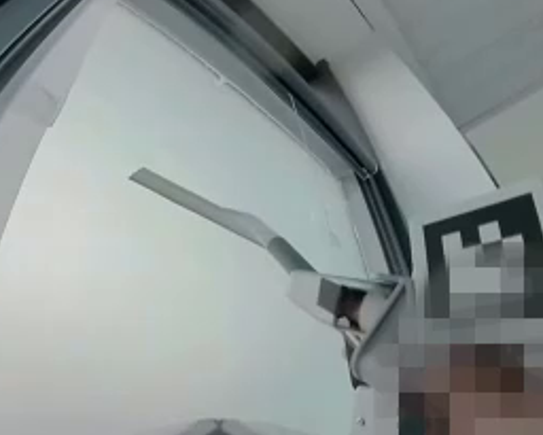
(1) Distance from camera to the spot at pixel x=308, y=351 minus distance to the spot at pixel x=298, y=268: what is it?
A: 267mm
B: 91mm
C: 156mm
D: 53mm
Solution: C
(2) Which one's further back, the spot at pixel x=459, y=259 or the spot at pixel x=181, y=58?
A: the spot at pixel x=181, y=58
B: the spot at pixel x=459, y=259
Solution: A
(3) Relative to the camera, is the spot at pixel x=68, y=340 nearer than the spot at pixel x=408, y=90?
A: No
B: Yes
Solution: B
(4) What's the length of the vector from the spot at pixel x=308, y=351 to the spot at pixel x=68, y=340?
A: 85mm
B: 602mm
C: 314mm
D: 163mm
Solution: C
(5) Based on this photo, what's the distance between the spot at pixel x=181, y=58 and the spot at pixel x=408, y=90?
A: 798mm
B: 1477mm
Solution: A
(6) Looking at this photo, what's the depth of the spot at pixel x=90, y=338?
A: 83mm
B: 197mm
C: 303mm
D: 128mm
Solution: B
